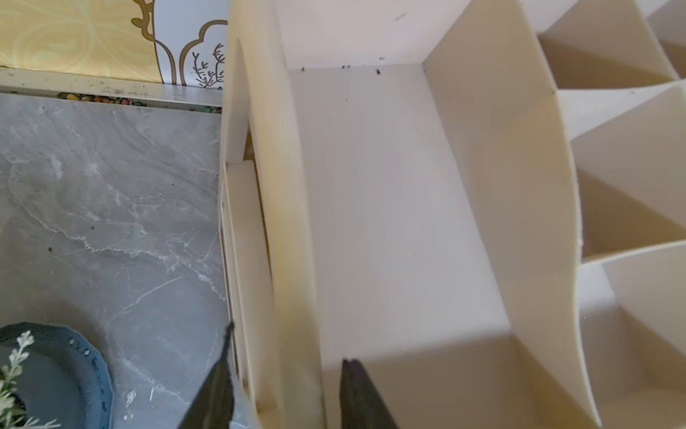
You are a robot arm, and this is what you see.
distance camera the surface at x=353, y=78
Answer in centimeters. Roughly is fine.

~17 cm.

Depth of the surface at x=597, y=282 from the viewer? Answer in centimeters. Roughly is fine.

~18 cm.

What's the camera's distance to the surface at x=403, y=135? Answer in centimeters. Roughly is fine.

~17 cm.

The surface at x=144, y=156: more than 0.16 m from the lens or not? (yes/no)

Yes.

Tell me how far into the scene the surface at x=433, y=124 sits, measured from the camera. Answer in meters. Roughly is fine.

~0.17 m.

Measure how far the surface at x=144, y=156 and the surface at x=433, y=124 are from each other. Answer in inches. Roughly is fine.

~11 in.

